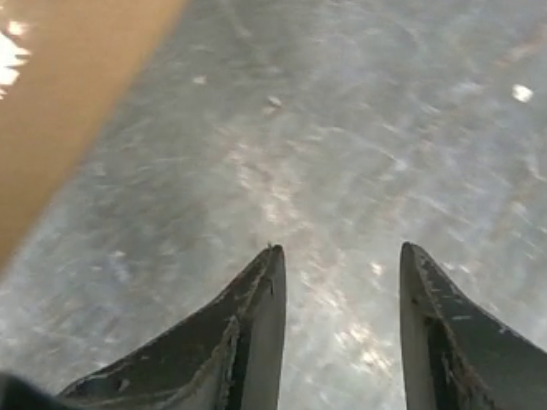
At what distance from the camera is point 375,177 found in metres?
0.25

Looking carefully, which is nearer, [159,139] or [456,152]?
[159,139]

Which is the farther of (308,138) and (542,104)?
(542,104)

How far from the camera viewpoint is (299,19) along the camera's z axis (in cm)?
23.4

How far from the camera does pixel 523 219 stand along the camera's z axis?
26.8cm

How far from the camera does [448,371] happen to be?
81 mm

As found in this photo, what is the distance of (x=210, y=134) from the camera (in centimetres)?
22.7

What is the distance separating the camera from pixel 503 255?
0.871ft

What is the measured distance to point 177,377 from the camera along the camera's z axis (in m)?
0.08

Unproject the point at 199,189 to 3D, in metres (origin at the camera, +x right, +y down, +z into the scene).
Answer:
(-0.025, -0.006, 0.227)

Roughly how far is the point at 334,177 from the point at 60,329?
0.348ft

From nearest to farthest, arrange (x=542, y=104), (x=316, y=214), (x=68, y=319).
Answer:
(x=68, y=319), (x=316, y=214), (x=542, y=104)

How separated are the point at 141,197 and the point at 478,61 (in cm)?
14.3

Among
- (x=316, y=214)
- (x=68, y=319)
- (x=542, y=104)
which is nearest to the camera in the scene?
(x=68, y=319)

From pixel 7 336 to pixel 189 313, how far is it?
0.183 ft

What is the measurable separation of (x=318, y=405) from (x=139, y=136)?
0.386 feet

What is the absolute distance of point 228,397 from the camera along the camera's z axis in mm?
78

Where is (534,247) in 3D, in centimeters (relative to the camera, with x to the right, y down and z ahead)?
(11.3, 1.8, 27.0)

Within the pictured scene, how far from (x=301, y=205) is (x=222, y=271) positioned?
3.7cm

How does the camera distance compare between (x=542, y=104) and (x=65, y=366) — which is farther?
(x=542, y=104)

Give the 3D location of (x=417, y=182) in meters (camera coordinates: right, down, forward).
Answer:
(0.057, -0.009, 0.252)

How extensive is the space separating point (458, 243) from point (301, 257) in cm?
6.8

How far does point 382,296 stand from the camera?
25.0cm
